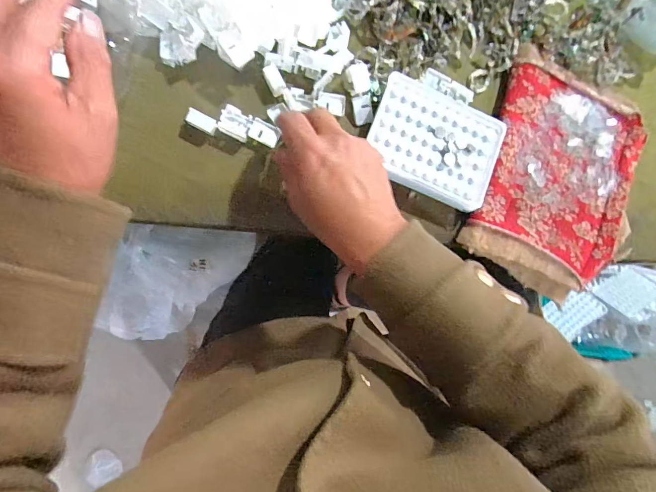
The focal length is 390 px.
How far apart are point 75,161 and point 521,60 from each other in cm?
42.4

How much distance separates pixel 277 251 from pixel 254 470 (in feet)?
1.168

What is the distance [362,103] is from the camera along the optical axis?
38.5 cm

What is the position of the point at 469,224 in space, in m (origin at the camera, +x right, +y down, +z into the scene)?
(0.143, -0.022, 0.390)

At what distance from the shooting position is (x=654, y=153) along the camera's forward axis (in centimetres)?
46.4

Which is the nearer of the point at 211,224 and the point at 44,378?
the point at 44,378

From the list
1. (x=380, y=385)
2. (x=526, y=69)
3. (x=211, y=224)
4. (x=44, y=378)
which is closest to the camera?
(x=44, y=378)

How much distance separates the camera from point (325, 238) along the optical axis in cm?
28.8

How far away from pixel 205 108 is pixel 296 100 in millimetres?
86

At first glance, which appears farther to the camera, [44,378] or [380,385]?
[380,385]

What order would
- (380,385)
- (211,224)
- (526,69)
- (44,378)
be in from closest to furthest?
1. (44,378)
2. (380,385)
3. (211,224)
4. (526,69)

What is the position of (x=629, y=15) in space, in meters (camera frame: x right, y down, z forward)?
(0.333, -0.254, 0.429)

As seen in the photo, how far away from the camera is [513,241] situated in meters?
0.388

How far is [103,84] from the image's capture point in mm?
227

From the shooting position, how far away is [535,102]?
0.412 m

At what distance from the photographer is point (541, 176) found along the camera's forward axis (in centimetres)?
41.1

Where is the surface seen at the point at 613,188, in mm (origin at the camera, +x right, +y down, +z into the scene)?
(305, -61, 416)

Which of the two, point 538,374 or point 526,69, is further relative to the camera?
point 526,69

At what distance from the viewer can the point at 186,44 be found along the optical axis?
13.32 inches

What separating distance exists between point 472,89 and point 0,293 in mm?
436

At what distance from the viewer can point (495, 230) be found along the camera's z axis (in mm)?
388

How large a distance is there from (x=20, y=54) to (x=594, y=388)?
1.235 feet

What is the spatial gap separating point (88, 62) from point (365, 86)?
0.238 m
